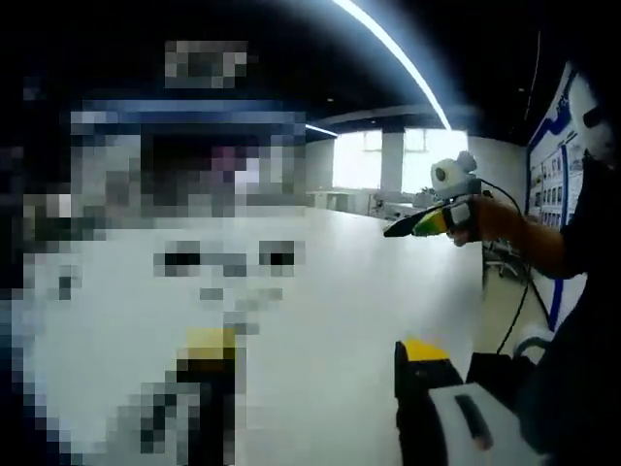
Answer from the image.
Along the viewing direction, how far away is point (431, 142)? Answer in inches.
137.5 in

What's the depth of point (298, 239) in this frame? Answer in inches.
22.0 in

Point (374, 106) — depth? Answer in inches.
138.2 in

is point (226, 286) further away than 5.1 in from cam
Write 1 for yes and 0 for no.
1

From the camera, how far is point (332, 398)? Answer in inches.
4.9 in

the depth at point (290, 382)? Answer in inches.
5.5 in

Between point (226, 286) and point (431, 142), what's the distance? Answer in inches.
183.8 in

